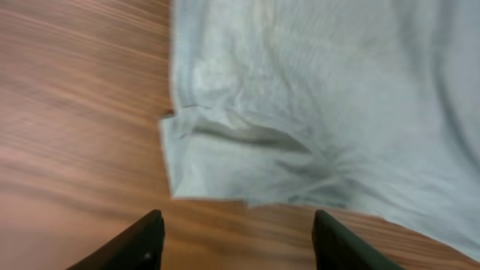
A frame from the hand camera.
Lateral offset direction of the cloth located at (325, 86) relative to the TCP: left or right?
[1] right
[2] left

1

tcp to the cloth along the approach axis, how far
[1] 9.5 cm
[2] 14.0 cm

2

